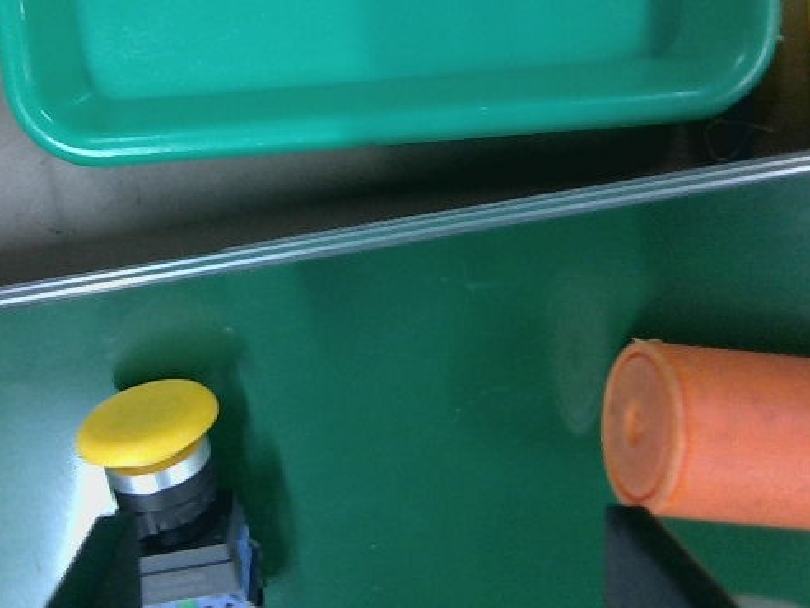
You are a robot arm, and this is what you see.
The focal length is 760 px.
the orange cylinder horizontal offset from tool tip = Right by 9.2cm
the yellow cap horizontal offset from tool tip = Left by 5.8cm
